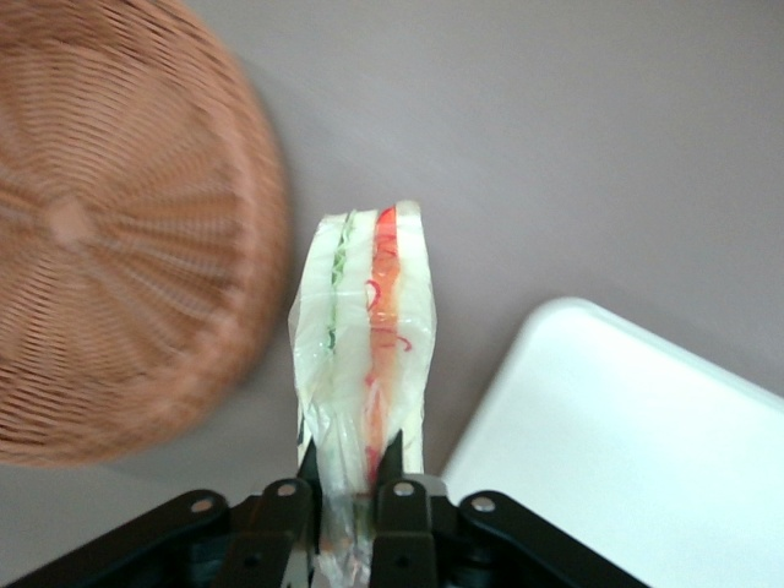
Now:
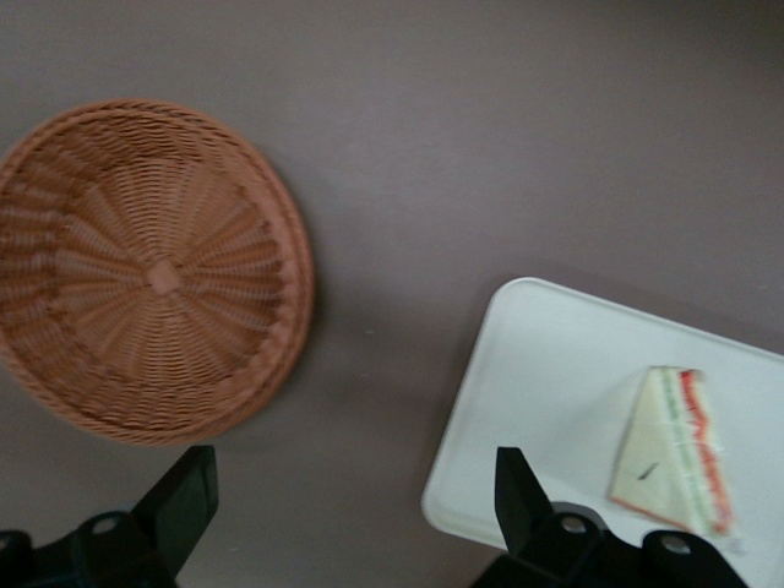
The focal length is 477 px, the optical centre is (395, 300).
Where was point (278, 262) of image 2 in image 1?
[235, 225]
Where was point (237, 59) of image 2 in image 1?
out of view
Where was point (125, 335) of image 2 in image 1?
[1, 295]
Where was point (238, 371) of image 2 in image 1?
[157, 370]
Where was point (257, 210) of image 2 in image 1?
[218, 144]
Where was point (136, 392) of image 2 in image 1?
[5, 379]
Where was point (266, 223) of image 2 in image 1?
[226, 166]
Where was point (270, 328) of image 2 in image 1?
[211, 317]
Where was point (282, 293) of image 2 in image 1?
[234, 269]
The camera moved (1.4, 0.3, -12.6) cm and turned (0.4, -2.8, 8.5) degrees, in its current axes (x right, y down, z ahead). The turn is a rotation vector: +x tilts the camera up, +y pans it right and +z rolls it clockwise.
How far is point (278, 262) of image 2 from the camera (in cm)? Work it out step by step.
Same point in image 1: (235, 225)
Lens distortion: small
Corrected for the turn = (235, 225) rotated by (-0.4, 2.8, -8.5) degrees = (252, 252)
Disparity in x = 252 - 278 = -26 px
Pixels from centre = 252 - 395 = -143 px
Depth = (focal length * move right - pixels from centre * move ahead) / disparity = (477 * 1.4 - (-143) * (-12.6)) / (-26) = (667.8 - 1801.8) / (-26) = -1134 / (-26) = 43.6 cm
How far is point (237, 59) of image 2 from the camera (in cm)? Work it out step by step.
Same point in image 1: out of view, so can't triangulate
Depth by eye ≈ 42.3 cm
